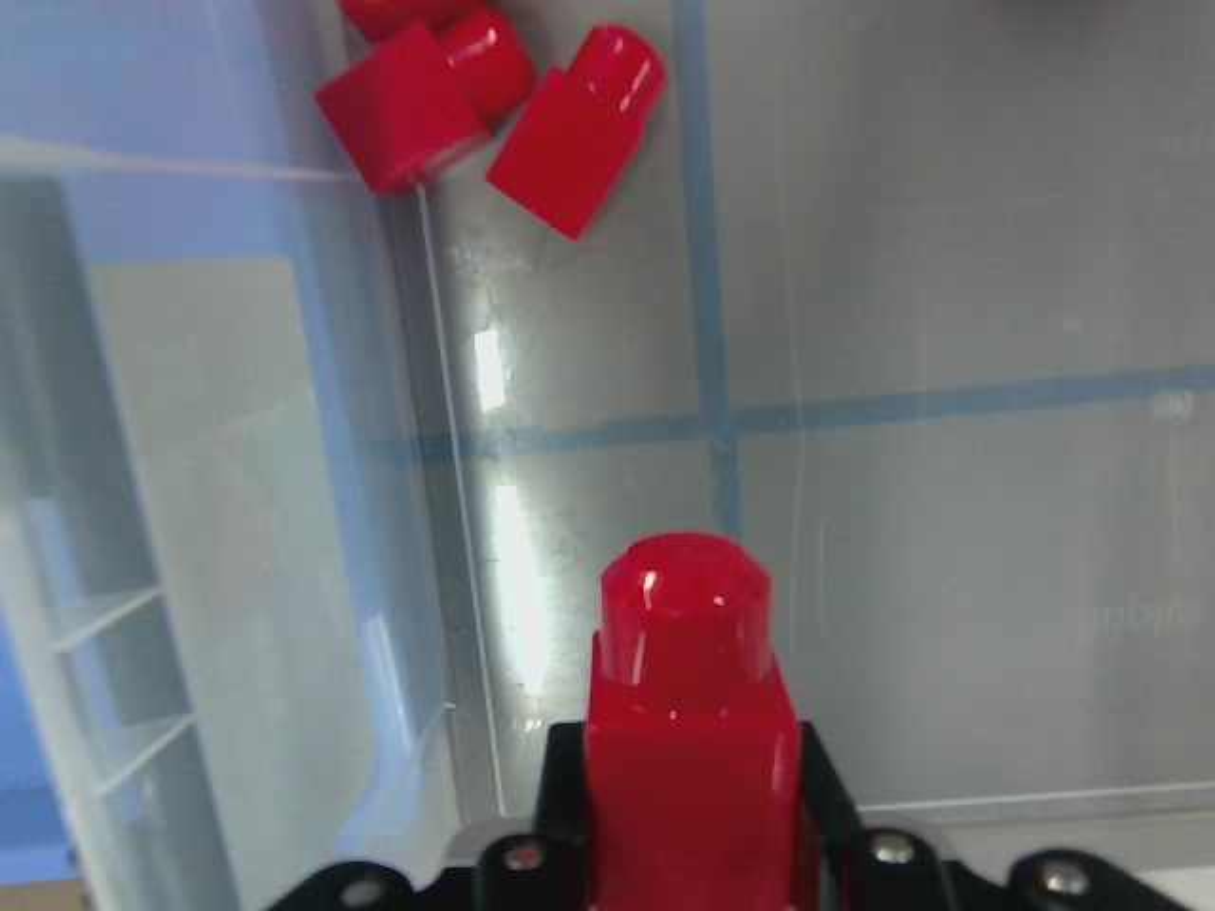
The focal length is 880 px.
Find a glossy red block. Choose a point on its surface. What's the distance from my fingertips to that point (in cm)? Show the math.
Where the fingertips would meet: pixel (680, 774), depth ~ 16.0 cm
Glossy red block: pixel (693, 735), depth ~ 12.3 cm
Forward = object depth - fingertip depth = 12.3 - 16.0 = -3.7 cm
Right of the fingertips ~ -0.1 cm
Down from the fingertips ~ -1.9 cm
Distance = sqrt(forward**2 + right**2 + down**2) = sqrt((-3.7)**2 + (-0.1)**2 + (-1.9)**2) = 4.2 cm
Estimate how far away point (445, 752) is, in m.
0.33
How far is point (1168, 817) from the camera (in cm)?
34.0
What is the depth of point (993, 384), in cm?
30.0
